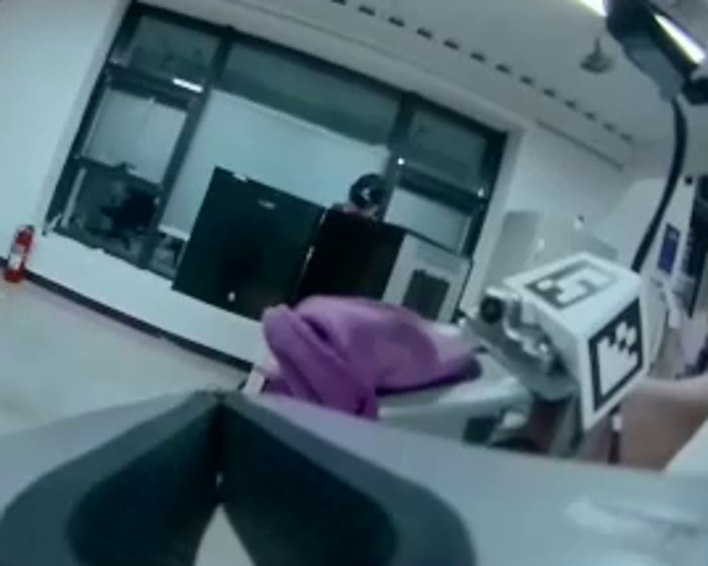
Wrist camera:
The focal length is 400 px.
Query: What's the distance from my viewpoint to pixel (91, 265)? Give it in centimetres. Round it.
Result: It's 246 centimetres away.
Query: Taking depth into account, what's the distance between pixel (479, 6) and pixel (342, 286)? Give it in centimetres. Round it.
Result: 219 centimetres
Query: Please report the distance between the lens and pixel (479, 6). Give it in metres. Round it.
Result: 2.24 metres, roughly.
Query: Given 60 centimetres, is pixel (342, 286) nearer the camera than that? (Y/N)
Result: N
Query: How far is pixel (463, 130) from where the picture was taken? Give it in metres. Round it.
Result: Pixel (463, 130) sits about 3.37 metres away.
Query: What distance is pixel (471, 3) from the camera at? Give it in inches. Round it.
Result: 88 inches, roughly.
